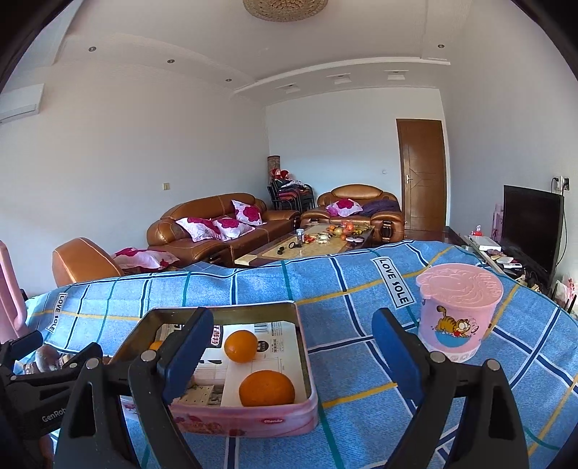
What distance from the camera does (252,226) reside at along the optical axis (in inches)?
113.80

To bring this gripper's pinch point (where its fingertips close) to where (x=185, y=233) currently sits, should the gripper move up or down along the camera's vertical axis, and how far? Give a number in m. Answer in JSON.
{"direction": "up", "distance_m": 0.199}

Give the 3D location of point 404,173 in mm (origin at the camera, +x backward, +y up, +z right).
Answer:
(-3572, 1386, 2088)

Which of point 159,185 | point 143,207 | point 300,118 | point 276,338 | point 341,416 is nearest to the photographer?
point 341,416

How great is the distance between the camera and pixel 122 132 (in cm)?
169.4

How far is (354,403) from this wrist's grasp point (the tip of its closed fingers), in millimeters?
121

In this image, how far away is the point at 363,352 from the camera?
222mm

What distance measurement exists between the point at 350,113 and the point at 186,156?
3.09 m

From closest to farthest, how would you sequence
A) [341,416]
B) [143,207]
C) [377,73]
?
[341,416] < [143,207] < [377,73]

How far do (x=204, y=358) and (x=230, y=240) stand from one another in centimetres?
215.1

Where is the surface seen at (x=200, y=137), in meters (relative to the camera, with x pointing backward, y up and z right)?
(-2.788, 1.632, -1.344)

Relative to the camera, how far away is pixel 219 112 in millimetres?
3052

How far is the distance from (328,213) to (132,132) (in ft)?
9.75

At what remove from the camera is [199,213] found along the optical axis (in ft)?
8.45

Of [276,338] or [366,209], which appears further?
[366,209]

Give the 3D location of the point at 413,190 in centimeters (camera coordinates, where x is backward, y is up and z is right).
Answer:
(-358.8, 107.6, 227.9)

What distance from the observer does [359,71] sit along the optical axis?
104.80 inches

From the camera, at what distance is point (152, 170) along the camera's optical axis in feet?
7.16

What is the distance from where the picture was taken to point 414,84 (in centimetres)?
283.3

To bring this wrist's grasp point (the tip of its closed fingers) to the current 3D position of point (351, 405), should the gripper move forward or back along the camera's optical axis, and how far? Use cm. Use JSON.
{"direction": "forward", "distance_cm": 2.6}

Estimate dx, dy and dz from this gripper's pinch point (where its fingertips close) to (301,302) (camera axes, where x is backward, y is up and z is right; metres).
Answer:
(-0.170, -0.038, 0.012)

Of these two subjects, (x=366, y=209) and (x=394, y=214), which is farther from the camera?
(x=366, y=209)

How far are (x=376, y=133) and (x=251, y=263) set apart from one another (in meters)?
3.59

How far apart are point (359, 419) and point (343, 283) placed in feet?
0.65

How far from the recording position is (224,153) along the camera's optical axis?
3.29 metres

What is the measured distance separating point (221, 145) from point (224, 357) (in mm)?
3634
